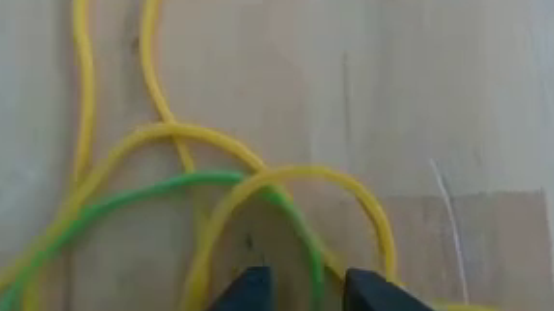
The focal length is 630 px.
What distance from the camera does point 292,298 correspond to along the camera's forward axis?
11.2 cm

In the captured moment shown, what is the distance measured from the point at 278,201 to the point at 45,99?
4.7 centimetres

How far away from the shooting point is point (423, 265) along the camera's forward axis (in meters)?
0.12

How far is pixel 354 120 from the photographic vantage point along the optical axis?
0.12 meters

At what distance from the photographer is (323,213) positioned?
4.54 inches

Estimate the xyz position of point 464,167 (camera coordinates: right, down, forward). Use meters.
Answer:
(0.035, 0.002, 0.119)

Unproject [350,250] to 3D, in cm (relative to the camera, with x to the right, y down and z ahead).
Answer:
(1.3, 1.7, 11.4)

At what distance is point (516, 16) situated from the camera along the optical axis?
125 mm

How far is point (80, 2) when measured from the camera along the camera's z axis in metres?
0.12

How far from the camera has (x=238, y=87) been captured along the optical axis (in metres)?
0.12

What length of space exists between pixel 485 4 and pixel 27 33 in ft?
0.29

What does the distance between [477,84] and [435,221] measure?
0.091 feet

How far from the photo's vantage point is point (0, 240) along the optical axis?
11.1 cm

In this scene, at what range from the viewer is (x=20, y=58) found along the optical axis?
118mm

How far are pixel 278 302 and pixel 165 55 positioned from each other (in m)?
0.05

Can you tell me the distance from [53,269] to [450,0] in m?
0.09

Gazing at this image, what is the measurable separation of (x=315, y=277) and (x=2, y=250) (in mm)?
56

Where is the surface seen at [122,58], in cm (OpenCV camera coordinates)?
(-2.9, -1.8, 11.9)
